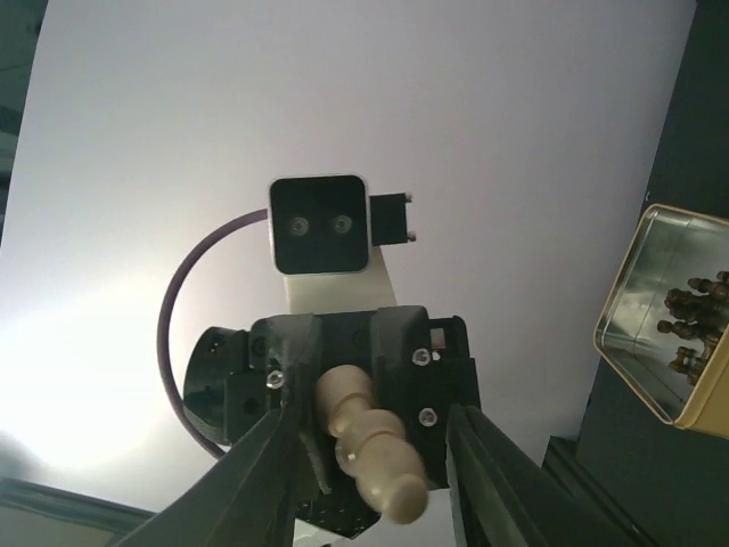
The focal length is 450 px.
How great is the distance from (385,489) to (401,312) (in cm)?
8.5

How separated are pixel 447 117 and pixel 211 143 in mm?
368

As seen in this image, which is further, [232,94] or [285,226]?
[232,94]

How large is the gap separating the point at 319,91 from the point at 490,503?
2.291 feet

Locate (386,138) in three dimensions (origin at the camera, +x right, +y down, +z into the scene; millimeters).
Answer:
(41, -208, 682)

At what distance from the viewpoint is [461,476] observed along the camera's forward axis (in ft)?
0.270

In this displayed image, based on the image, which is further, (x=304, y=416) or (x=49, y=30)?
(x=49, y=30)

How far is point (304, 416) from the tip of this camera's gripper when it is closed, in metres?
0.019

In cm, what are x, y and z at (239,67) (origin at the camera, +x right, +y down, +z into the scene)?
(-18.7, -32.2, 68.8)

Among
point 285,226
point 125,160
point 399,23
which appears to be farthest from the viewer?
point 125,160

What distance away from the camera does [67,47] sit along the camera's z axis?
71.0 centimetres

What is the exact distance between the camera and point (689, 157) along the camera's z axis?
53.5 cm

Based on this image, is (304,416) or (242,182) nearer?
(304,416)

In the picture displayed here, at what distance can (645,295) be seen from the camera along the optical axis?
0.524m

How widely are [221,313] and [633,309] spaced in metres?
0.580

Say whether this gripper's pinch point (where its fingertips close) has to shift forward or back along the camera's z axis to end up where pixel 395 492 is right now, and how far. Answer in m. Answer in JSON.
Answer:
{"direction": "back", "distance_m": 0.019}

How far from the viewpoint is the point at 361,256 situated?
0.190 meters

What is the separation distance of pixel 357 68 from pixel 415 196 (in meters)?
0.214

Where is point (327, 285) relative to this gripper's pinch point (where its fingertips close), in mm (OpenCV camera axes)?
(-17, -29, 98)

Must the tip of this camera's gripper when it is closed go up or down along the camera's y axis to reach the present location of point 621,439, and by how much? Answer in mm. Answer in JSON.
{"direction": "down", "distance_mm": 167}

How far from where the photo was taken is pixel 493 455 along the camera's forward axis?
6.8 centimetres

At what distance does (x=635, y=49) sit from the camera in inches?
25.75

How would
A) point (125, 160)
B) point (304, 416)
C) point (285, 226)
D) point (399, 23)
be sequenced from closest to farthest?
point (304, 416)
point (285, 226)
point (399, 23)
point (125, 160)

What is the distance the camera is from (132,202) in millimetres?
716

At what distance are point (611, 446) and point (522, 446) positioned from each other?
17.0 centimetres

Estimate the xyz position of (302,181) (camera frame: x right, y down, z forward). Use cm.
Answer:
(-2.4, -3.8, 18.5)

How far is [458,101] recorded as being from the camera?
67.3cm
